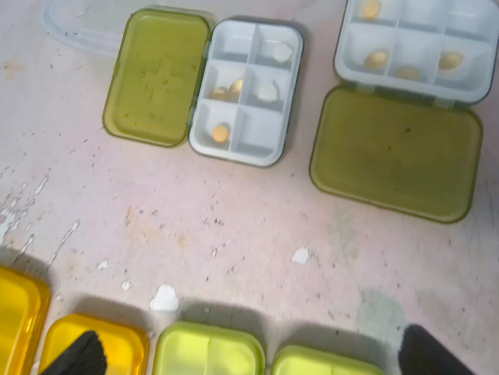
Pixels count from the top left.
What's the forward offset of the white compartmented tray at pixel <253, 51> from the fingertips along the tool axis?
roughly 0.186 m
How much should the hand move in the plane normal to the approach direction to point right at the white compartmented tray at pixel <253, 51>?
right: 0.007 m, up: 0.040 m
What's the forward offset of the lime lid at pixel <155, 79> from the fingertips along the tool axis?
roughly 0.199 m
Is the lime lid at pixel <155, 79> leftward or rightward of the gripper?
left
